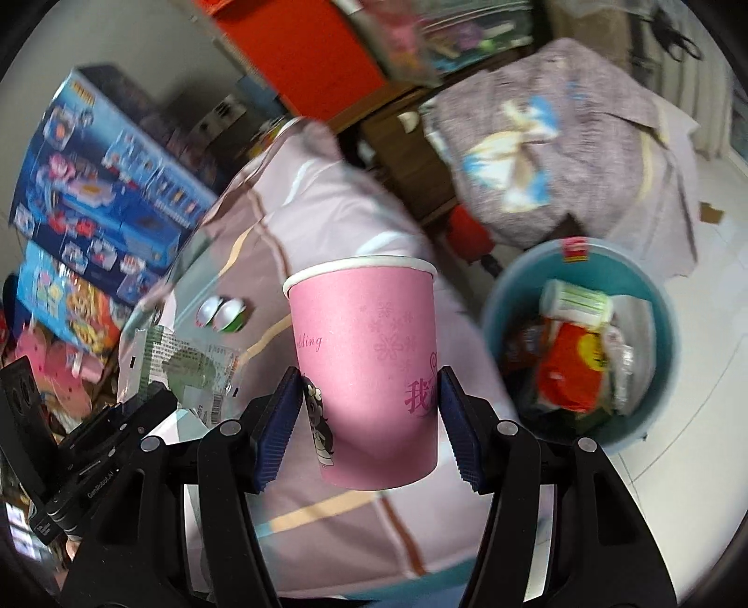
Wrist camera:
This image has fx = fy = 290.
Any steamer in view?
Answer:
no
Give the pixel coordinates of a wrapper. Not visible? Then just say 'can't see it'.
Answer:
(183,365)
